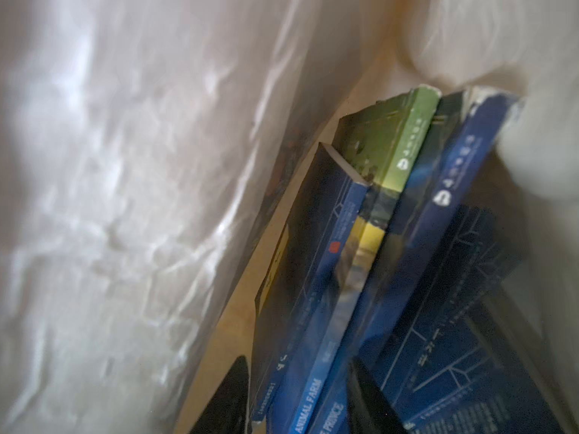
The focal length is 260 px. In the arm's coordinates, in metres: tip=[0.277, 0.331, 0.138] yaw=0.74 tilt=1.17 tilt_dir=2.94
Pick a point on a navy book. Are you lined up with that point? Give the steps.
Navy book: at (456, 152)
Going straight down, the gripper lands at: (298, 368)
Error right in the image ≈ 0.061 m
Error up in the image ≈ 0.061 m
Image right, in the arm's axes = (cos(yaw), sin(yaw)) = (cos(0.74), sin(0.74)) = (0.738, 0.674)
Image up, in the arm's axes = (-sin(yaw), cos(yaw)) = (-0.674, 0.738)
Move = error right × image right + error up × image up = 0.061 × (0.738, 0.674) + 0.061 × (-0.674, 0.738) = (0.004, 0.086) m
New position = tip + move = (0.277, 0.331) + (0.004, 0.086) = (0.281, 0.417) m
Distance to move = √(0.004² + 0.086²) = 0.086 m
Lined up (within 0.02 m)? 0.086 ≥ 0.02, so no
